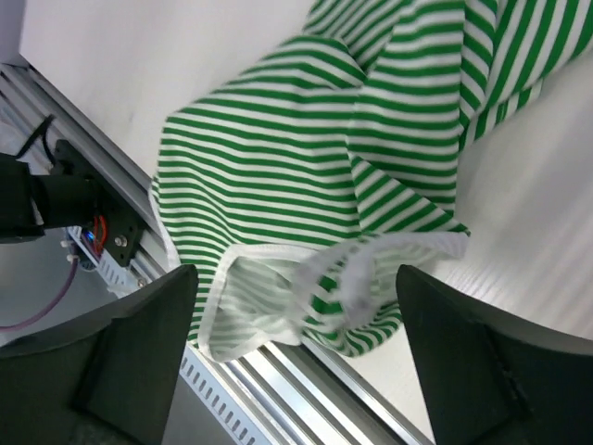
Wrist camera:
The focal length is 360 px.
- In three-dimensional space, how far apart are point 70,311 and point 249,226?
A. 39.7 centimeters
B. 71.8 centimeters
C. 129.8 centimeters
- A. 39.7 centimeters
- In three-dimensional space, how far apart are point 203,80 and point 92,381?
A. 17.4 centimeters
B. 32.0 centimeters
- B. 32.0 centimeters
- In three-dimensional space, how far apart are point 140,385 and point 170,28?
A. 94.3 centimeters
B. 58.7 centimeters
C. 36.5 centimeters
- C. 36.5 centimeters
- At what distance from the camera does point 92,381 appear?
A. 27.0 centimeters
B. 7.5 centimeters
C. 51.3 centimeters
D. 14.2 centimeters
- B. 7.5 centimeters
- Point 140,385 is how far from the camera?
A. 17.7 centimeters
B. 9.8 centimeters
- B. 9.8 centimeters
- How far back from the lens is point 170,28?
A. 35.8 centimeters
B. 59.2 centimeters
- A. 35.8 centimeters
